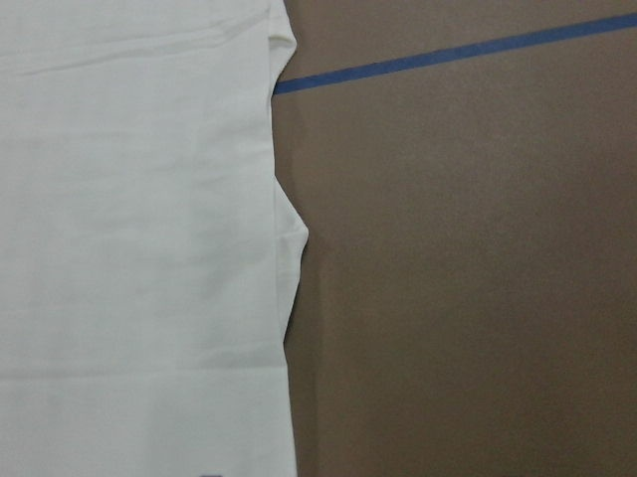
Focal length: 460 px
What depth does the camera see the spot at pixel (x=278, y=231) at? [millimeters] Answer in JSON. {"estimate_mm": 259}
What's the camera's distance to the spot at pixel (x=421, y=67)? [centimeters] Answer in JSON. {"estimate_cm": 28.6}
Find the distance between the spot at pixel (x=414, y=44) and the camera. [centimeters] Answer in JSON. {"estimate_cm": 29.4}
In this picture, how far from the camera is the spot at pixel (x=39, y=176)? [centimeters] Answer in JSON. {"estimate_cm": 31.3}
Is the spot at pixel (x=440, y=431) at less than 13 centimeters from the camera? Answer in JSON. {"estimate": false}
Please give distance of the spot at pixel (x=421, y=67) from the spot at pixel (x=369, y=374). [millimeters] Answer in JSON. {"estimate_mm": 188}
